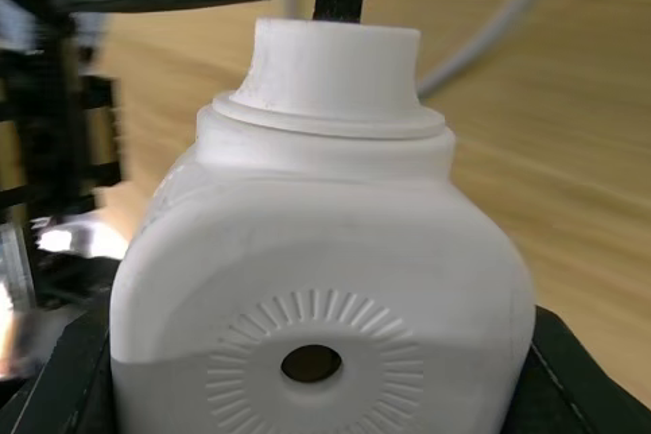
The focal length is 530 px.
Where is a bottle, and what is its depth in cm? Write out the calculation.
Pixel: (324, 313)
Edges: (123, 261), (531, 291)
Span in pixels = √((531 − 123)² + (291 − 261)²) = 409 px
Physical span ≈ 5.3 cm
Distance = focal length × physical span / span in pixels = 530 × 5.3 / 409 = 6.9 cm
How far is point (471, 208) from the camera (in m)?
0.067
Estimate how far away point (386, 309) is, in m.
0.068
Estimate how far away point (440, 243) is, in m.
0.065
